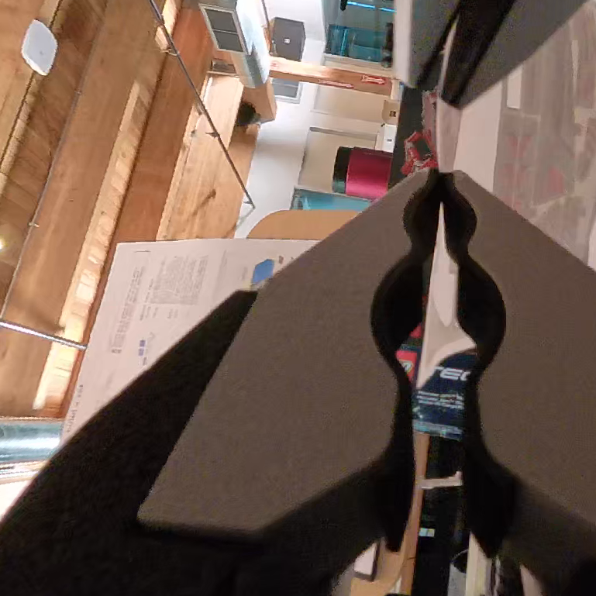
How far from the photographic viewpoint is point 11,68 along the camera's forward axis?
377.5 centimetres

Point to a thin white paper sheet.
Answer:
(439, 272)

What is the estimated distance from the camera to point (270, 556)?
0.07m

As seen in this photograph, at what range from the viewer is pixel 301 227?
657mm

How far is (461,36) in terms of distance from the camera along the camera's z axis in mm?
125
